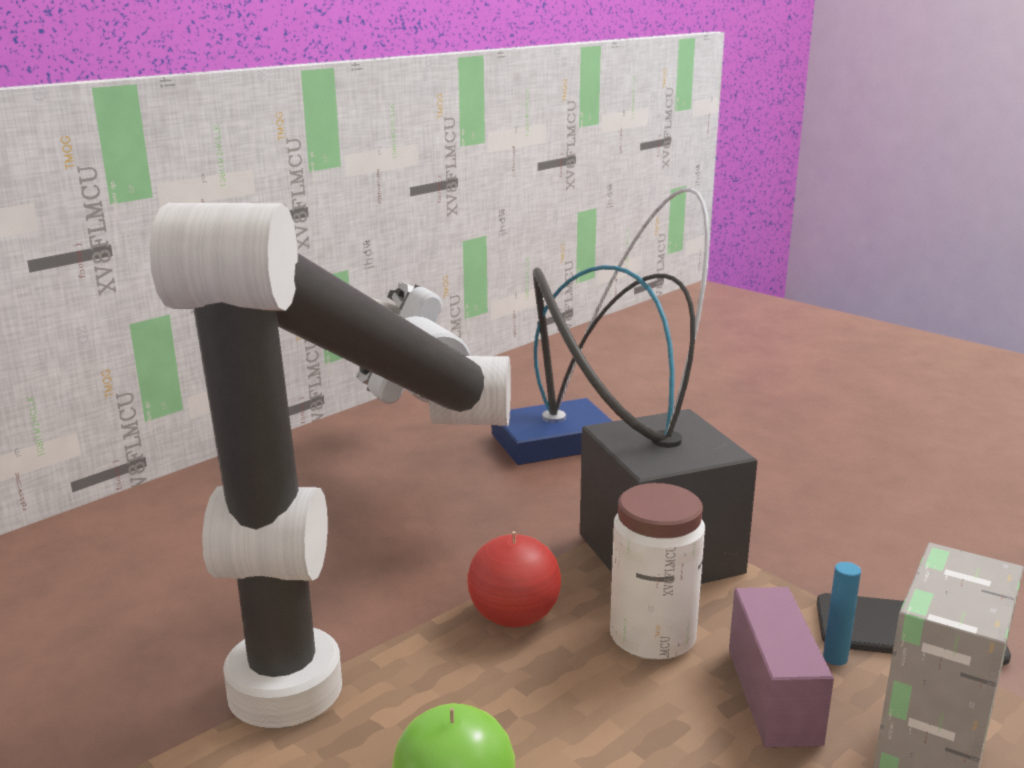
Query: How far away from the viewer does the cylinder at (841, 613) sit? Reply in plain English.
Result: About 77.9 centimeters.
Query: Find the distance between the jar at (656, 570) and the camera. Reply in plain English.
Result: About 76.7 centimeters from the camera.
Query: what is distance of the surface at (894, 245) to the camera
Reply in plain English.
Result: The camera is 390.9 centimeters from the surface at (894, 245).
Query: Of the two, the block at (780, 668) and the surface at (734, 33), which is closest to the camera? Reply in plain English.
Result: The block at (780, 668) is nearer the lens.
Query: Does the surface at (392, 55) appear closer to the camera than the surface at (456, 718) in this picture? Answer yes or no.
Result: No
Query: Would you say the surface at (263, 685) is behind the surface at (702, 29), depth-wise, from the camera's view? Answer yes or no.
Result: No
Query: How far off is the surface at (261, 567) from whoever took this picture? Reply in plain English.
Result: Around 69.3 centimeters.
